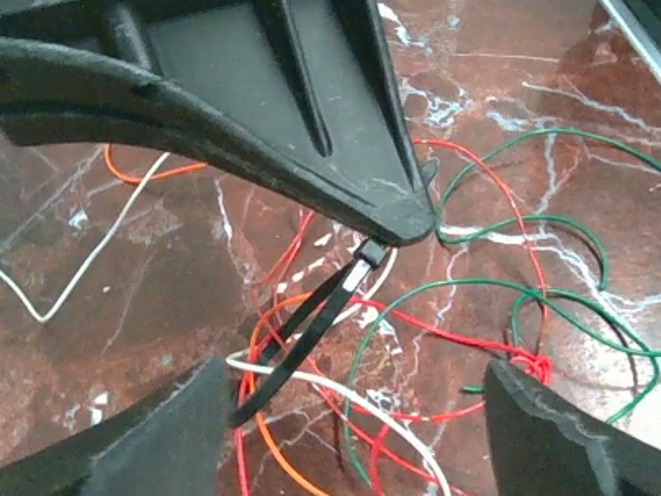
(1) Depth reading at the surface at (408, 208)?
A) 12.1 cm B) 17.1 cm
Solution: B) 17.1 cm
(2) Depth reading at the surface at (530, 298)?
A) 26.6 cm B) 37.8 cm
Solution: A) 26.6 cm
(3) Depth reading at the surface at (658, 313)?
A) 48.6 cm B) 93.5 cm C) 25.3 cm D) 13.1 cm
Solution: C) 25.3 cm
